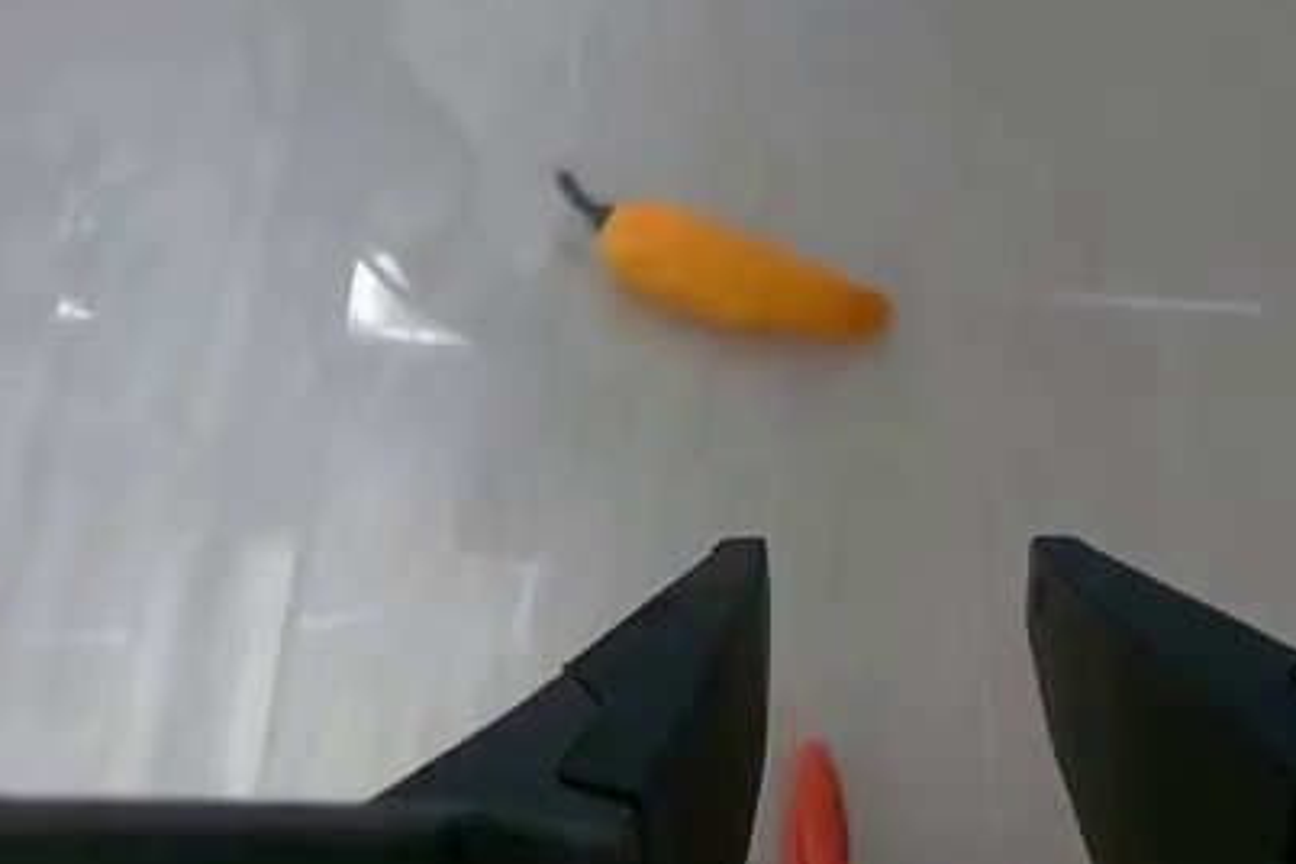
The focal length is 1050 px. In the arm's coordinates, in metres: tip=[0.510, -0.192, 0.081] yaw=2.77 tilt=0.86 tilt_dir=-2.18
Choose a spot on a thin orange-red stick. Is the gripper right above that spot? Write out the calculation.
Thin orange-red stick: at (817, 859)
Going straight down, the gripper lands at: (761, 730)
Offset right in the picture ≈ 0.008 m
Offset up in the picture ≈ -0.020 m
Picture right, in the arm's axes = (cos(yaw), sin(yaw)) = (cos(2.77), sin(2.77)) = (-0.932, 0.363)
Picture up, in the arm's axes = (-sin(yaw), cos(yaw)) = (-0.363, -0.932)
Move = offset right * picture right + offset up * picture up = 0.008 * (-0.932, 0.363) + (-0.020) * (-0.363, -0.932) = (0.000, 0.022) m
Target = tip + move = (0.510, -0.192) + (0.000, 0.022) = (0.510, -0.170) m
Distance to move = sqrt(0.000^2 + 0.022^2) = 0.022 m
Lined up (within 0.02 m)? 0.022 >= 0.02, so no
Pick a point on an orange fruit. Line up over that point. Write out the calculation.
Orange fruit: at (736, 272)
Going straight down, the gripper lands at: (761, 730)
Offset right in the picture ≈ -0.010 m
Offset up in the picture ≈ 0.077 m
Picture right, in the arm's axes = (cos(yaw), sin(yaw)) = (cos(2.77), sin(2.77)) = (-0.932, 0.363)
Picture up, in the arm's axes = (-sin(yaw), cos(yaw)) = (-0.363, -0.932)
Move = offset right * picture right + offset up * picture up = -0.010 * (-0.932, 0.363) + 0.077 * (-0.363, -0.932) = (-0.019, -0.075) m
Target = tip + move = (0.510, -0.192) + (-0.019, -0.075) = (0.491, -0.267) m
Distance to move = sqrt((-0.019)^2 + (-0.075)^2) = 0.077 m
Already lined up (within 0.02 m)? 0.077 >= 0.02, so no
